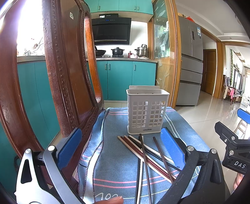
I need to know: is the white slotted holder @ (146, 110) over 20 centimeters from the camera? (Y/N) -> Y.
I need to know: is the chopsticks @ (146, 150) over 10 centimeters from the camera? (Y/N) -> Y.
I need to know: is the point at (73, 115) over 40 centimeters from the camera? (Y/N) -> N.
